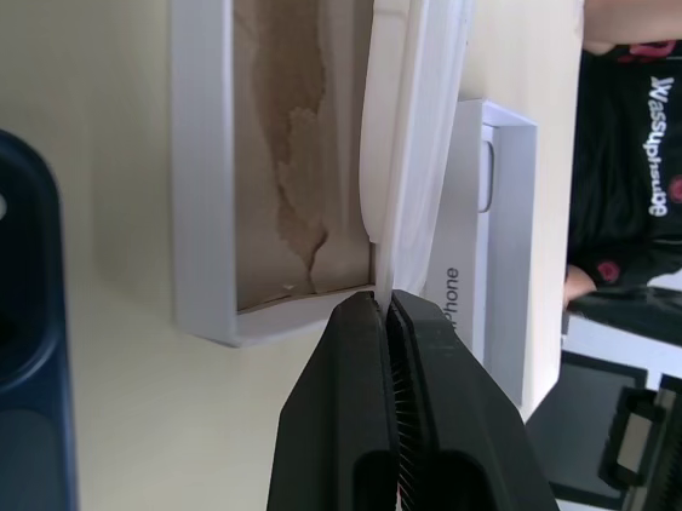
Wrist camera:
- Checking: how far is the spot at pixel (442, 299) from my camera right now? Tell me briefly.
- Estimated at 9.2 in.
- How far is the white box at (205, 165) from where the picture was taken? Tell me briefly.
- About 4.6 in.
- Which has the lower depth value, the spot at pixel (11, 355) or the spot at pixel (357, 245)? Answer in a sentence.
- The spot at pixel (11, 355) is closest.
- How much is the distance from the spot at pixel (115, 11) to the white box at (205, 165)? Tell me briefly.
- 1.5 in
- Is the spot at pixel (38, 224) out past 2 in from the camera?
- Yes
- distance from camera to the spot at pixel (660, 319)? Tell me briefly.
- Approximately 6.3 in.
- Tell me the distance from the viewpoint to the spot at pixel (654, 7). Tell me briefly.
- Roughly 30.7 in.
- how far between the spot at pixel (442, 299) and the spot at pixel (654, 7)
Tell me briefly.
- Just about 32.8 in.
